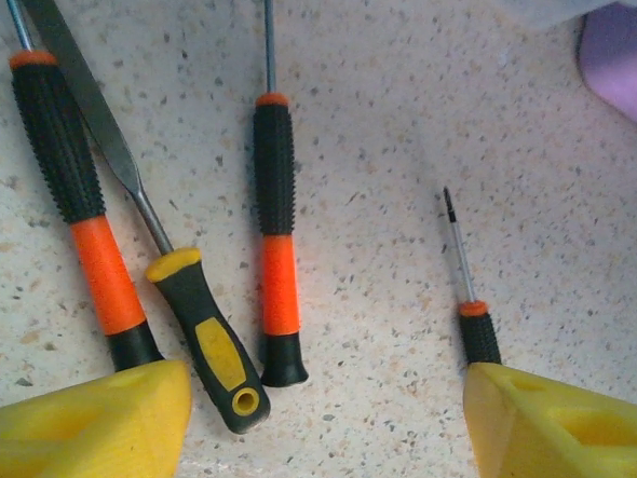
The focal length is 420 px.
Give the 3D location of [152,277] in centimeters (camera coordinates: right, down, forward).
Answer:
(-4.7, 1.1, 12.0)

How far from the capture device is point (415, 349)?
171 millimetres

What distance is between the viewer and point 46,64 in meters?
0.110

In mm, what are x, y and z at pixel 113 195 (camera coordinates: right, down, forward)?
(-61, -13, 125)

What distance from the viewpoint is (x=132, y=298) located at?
4.67 inches

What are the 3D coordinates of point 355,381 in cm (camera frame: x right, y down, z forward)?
(1.4, 5.4, 16.0)

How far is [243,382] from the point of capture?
5.04 inches

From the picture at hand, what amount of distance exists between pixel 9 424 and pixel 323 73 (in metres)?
0.136

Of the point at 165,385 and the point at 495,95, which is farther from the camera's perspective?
the point at 495,95

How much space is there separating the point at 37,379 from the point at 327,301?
92mm

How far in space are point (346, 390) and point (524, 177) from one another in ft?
0.422

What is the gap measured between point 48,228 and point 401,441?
0.147 meters

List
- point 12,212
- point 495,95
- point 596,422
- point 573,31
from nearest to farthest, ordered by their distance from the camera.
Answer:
point 596,422 → point 12,212 → point 495,95 → point 573,31

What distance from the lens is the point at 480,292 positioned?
18.7 cm

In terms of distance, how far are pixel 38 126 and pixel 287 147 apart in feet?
0.226

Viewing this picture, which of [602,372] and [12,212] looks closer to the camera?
[12,212]

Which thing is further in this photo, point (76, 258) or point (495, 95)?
point (495, 95)

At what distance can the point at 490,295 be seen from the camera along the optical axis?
189mm

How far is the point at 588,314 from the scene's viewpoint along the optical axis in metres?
0.218

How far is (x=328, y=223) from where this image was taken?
0.509 ft

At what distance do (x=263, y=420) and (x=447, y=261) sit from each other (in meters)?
0.097

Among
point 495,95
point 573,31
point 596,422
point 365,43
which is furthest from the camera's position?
point 573,31

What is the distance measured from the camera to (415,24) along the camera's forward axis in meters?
0.171
